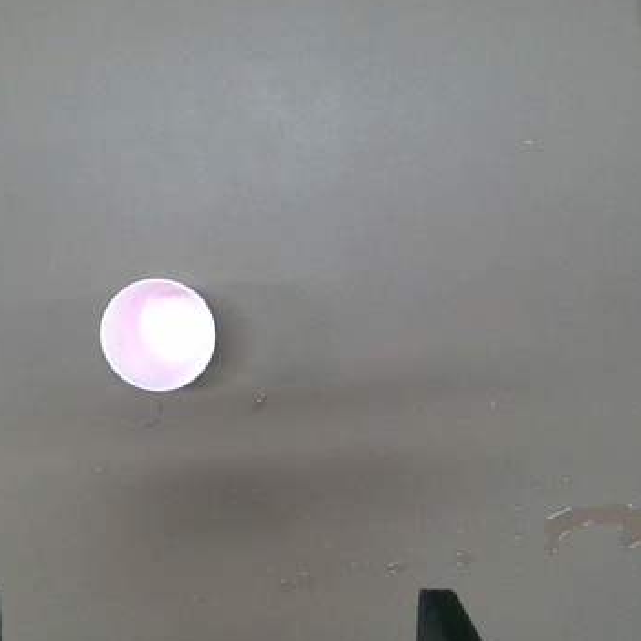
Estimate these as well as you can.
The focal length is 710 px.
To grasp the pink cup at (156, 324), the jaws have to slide left.
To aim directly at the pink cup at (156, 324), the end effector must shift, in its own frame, up.
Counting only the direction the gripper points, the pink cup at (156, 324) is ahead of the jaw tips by 385 millimeters.
